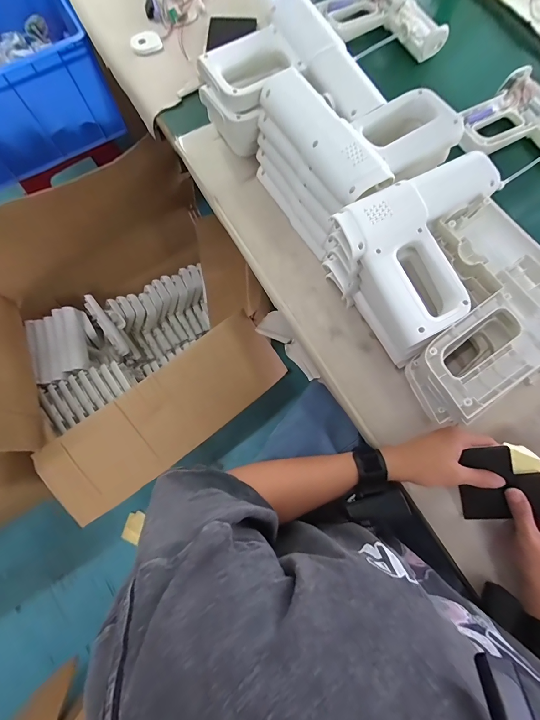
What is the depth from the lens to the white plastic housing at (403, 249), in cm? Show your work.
Edge pixels: (342, 296), (499, 174)
True span across the line of sight ≈ 23.8 cm
Span in the image = √((499 - 342)² + (296 - 174)²) = 199 px
Focal length ≈ 330 px
Distance = focal length · true span / span in the image = 330 · 23.8 / 199 = 39.5 cm
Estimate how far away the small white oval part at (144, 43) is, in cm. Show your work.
Edge pixels: (130, 43), (162, 43)
True span across the line of sight ≈ 6.2 cm
Span in the image = 162 - 130 = 32 px
Distance = focal length · true span / span in the image = 330 · 6.2 / 32 = 63.9 cm
